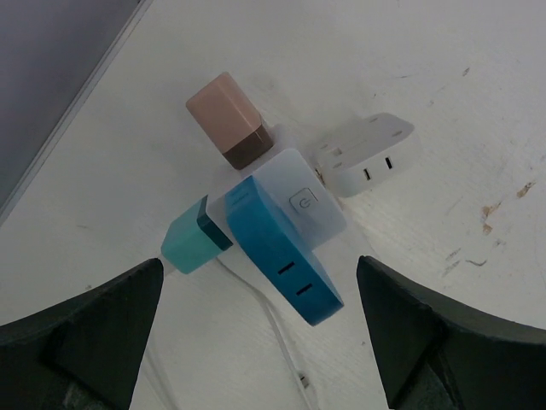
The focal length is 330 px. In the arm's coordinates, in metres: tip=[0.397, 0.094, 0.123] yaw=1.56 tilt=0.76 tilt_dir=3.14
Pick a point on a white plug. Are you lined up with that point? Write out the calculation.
White plug: at (376, 147)
Going straight down, the gripper lands at: (260, 262)
Error right in the picture ~ 0.061 m
Error up in the picture ~ 0.055 m
Picture right, in the arm's axes = (cos(yaw), sin(yaw)) = (cos(1.56), sin(1.56)) = (0.011, 1.000)
Picture up, in the arm's axes = (-sin(yaw), cos(yaw)) = (-1.000, 0.011)
Move = error right * picture right + error up * picture up = 0.061 * (0.011, 1.000) + 0.055 * (-1.000, 0.011) = (-0.054, 0.062) m
Target = tip + move = (0.397, 0.094) + (-0.054, 0.062) = (0.343, 0.156) m
Length of the move = sqrt((-0.054)**2 + 0.062**2) = 0.082 m
Lined up (within 0.02 m)? 0.082 >= 0.02, so no
